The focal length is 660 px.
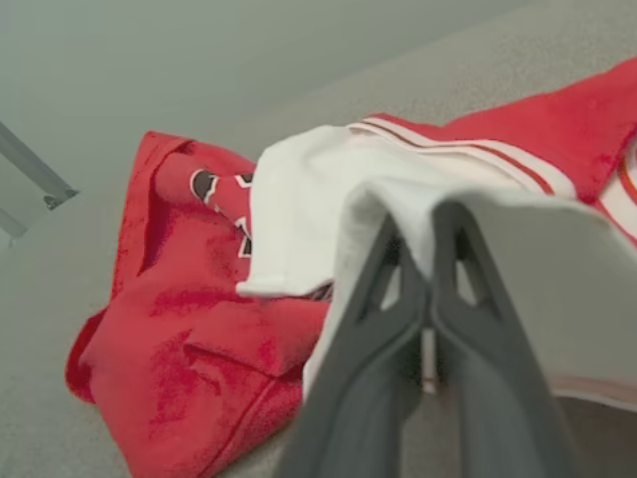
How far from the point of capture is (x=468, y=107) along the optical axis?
339mm

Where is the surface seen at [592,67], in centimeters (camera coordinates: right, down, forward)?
(13.4, -8.3, 30.1)

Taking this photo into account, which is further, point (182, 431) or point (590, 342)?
point (182, 431)

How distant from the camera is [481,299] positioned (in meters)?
0.08

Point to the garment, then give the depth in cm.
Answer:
[179,361], 28.2 cm

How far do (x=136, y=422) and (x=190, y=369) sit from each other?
31 millimetres

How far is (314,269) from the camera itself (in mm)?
252

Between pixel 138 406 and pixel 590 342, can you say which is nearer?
pixel 590 342

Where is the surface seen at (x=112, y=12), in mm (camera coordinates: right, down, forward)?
(-275, -306, 898)

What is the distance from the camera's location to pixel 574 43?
33.1 centimetres

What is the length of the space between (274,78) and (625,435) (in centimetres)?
77.6

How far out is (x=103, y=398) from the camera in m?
0.30

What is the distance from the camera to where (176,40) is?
2.946 ft

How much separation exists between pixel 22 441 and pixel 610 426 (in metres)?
0.32

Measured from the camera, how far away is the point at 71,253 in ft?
1.81

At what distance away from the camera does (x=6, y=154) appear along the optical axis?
1.18 metres

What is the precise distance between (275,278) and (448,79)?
0.626 feet
